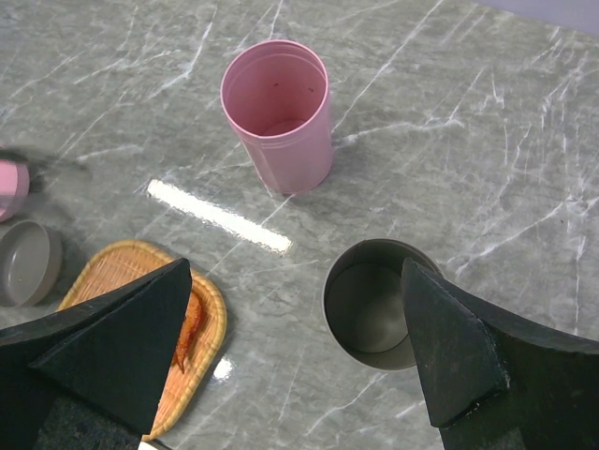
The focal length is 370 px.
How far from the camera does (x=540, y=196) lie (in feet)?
1.493

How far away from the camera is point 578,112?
1.569ft

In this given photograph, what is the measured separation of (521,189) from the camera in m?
0.459

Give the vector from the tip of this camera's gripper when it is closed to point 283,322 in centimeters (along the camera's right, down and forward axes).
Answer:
(-2.3, 10.2, 29.4)

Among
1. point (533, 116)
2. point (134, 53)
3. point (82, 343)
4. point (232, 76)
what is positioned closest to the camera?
point (82, 343)

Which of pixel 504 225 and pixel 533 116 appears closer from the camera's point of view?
pixel 504 225

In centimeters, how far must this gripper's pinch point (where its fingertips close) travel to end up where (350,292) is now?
30.0

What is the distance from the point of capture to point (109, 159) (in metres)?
0.517

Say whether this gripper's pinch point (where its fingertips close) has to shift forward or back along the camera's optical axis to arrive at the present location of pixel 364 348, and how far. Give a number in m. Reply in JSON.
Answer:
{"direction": "forward", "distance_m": 0.271}

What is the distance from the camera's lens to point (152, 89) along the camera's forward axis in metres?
0.541

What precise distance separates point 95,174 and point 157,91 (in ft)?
0.491

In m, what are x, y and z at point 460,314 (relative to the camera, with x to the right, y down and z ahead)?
(0.038, 0.023, 0.090)

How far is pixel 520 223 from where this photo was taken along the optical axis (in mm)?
449

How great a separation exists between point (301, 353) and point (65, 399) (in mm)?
380

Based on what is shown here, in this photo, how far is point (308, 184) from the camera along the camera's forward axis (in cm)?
46.2

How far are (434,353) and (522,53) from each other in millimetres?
549

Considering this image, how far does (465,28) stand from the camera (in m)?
0.523

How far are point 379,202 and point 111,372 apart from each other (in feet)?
1.344

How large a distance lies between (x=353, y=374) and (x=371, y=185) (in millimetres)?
231

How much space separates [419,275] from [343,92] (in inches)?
17.20

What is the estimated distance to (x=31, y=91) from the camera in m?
0.558

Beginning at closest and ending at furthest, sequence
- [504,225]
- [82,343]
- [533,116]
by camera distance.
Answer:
[82,343], [504,225], [533,116]

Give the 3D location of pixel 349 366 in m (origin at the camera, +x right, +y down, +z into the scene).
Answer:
(0.050, 0.165, 0.425)

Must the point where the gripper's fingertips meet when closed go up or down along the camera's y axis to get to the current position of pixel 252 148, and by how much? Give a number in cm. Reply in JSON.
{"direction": "up", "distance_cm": 9.3}

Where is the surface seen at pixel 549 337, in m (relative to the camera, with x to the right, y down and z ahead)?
(0.050, 0.023, 0.075)

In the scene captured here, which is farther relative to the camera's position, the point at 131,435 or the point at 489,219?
the point at 489,219

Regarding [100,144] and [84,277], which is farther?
[100,144]
